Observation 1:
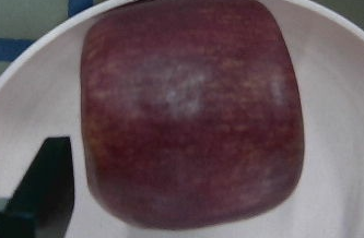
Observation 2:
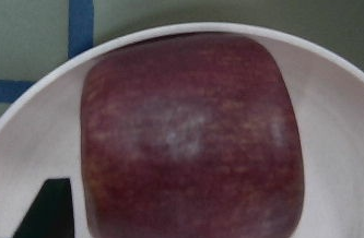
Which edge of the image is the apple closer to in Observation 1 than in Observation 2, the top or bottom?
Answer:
top
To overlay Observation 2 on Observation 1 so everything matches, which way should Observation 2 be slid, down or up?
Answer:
up
